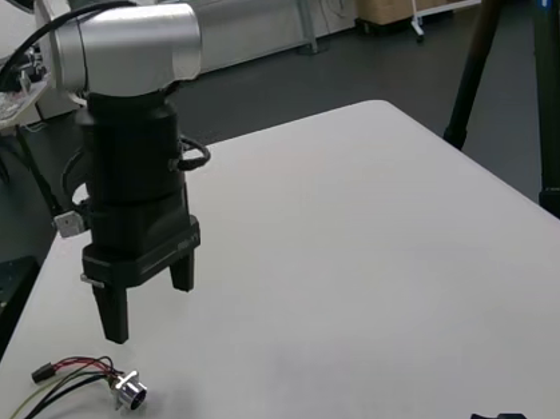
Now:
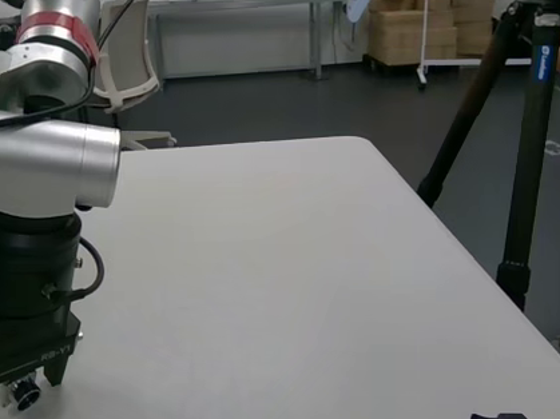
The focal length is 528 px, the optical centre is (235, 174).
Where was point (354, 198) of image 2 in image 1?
[387, 158]
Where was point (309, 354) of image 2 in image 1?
[384, 308]
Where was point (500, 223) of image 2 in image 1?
[527, 156]
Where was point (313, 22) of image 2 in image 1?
out of view
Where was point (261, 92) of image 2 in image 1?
[262, 78]
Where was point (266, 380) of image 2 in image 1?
[351, 339]
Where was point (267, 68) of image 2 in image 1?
[263, 53]
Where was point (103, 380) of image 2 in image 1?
[200, 369]
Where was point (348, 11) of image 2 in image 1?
out of view
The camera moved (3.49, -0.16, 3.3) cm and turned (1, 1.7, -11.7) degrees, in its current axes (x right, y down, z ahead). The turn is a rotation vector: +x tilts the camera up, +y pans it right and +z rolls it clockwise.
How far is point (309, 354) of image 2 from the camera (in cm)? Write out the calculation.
Match in image 1: (384, 308)
Lens distortion: small
With the camera's turn undone = (384, 308) rotated by (-1, -1.7, 11.7) degrees = (337, 343)
Parallax in x = 337 − 309 = 28 px
Pixels from centre = 337 − 235 = 102 px
Depth = (focal length × move right − pixels from centre × move ahead) ÷ parallax = (528 × 3.49 − 102 × 3.3) ÷ 28 = (1842.72 − 336.6) ÷ 28 = 1506.12 ÷ 28 = 53.8 cm
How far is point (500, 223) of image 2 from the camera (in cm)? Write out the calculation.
Match in image 1: (527, 156)
Lens distortion: small
With the camera's turn undone = (527, 156) rotated by (-1, -1.7, 11.7) degrees = (504, 222)
Parallax in x = 504 − 500 = 4 px, too small to triangulate
Depth by eye ≈ 246.3 cm
